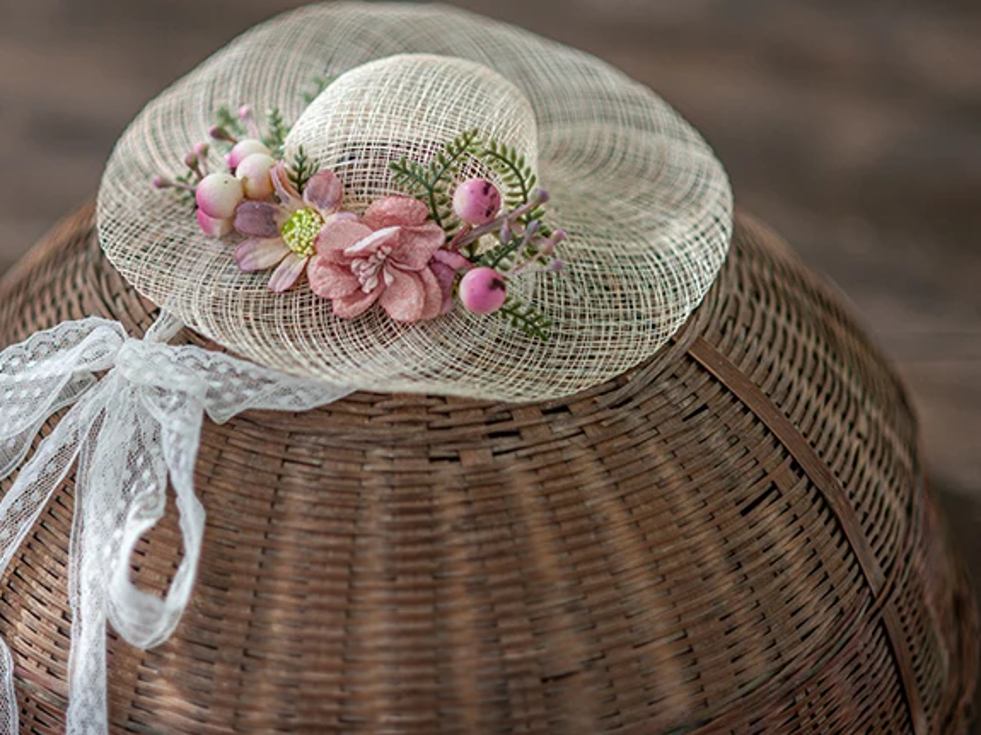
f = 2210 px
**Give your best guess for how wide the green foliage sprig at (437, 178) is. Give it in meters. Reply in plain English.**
For the green foliage sprig at (437, 178), the width is 0.019 meters.

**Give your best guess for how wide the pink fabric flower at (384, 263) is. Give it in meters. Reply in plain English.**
For the pink fabric flower at (384, 263), the width is 0.046 meters.

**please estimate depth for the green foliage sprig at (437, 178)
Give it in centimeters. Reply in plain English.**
The green foliage sprig at (437, 178) appears at a camera distance of 67.6 centimeters.

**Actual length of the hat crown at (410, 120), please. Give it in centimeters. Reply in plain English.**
The length of the hat crown at (410, 120) is about 7.7 centimeters.

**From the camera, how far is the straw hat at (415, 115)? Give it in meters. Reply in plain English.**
Along the camera's viewing axis, the straw hat at (415, 115) is 0.694 meters out.

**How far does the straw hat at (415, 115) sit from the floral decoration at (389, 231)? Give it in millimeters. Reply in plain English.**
From the floral decoration at (389, 231) to the straw hat at (415, 115) it is 45 millimeters.

